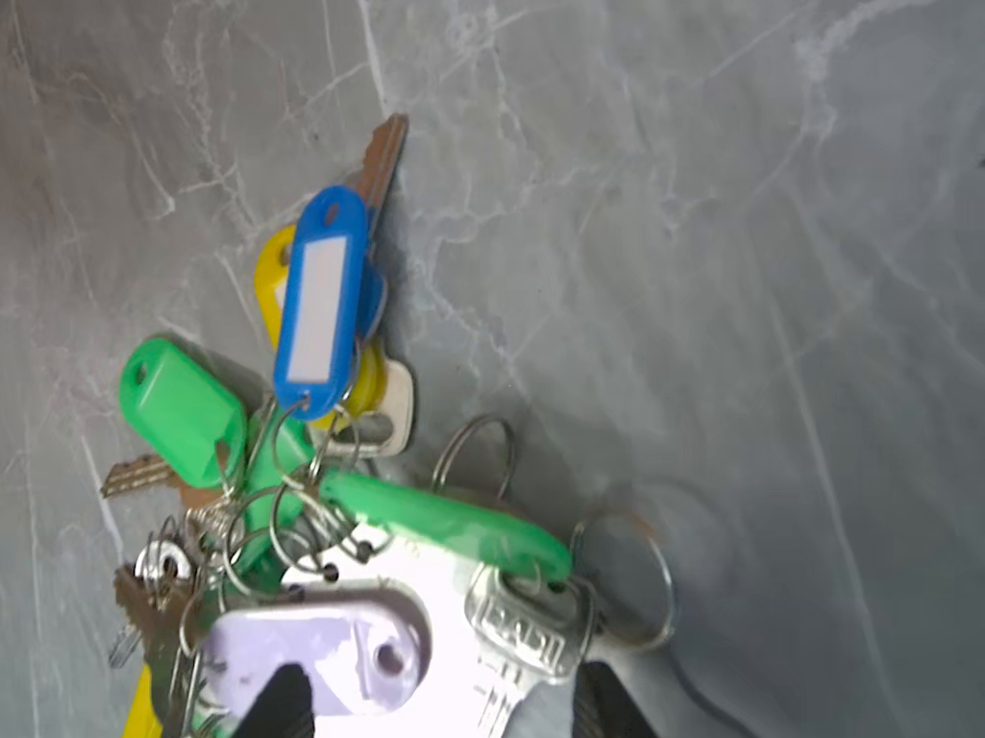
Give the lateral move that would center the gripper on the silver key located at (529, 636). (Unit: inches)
0.7 to the right

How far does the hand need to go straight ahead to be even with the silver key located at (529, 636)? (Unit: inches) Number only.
0.8

